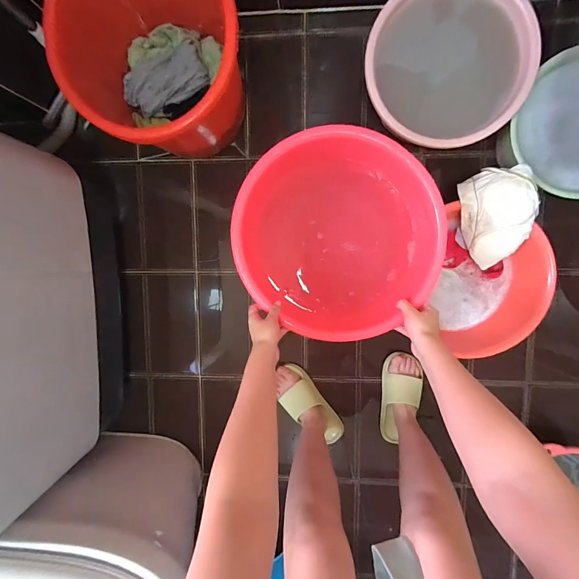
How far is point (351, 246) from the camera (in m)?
0.546
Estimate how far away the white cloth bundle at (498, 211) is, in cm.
72.5
